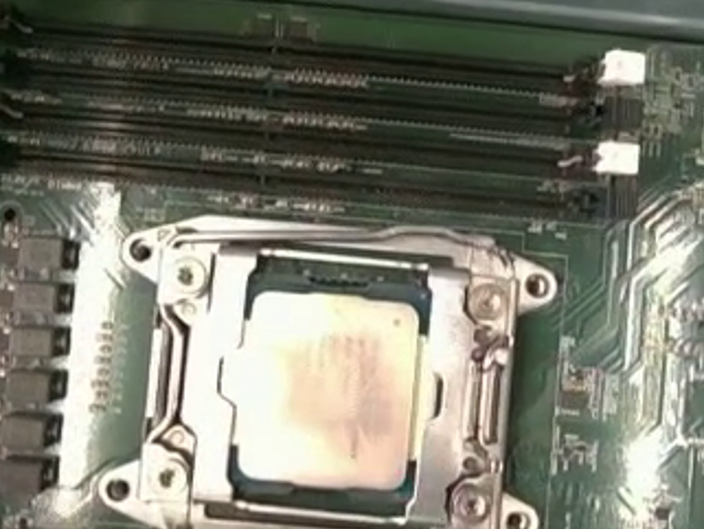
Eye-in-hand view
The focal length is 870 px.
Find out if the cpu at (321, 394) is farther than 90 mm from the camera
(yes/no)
yes

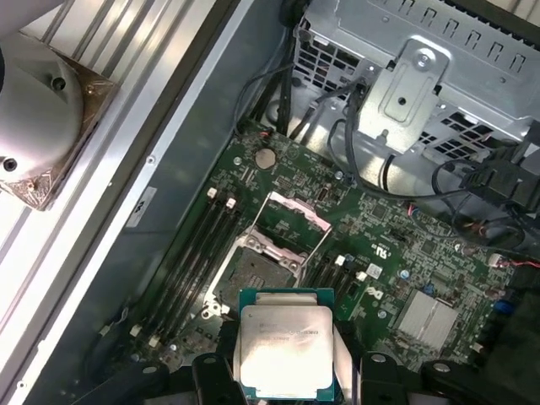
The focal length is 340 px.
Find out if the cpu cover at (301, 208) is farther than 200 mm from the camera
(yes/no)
yes

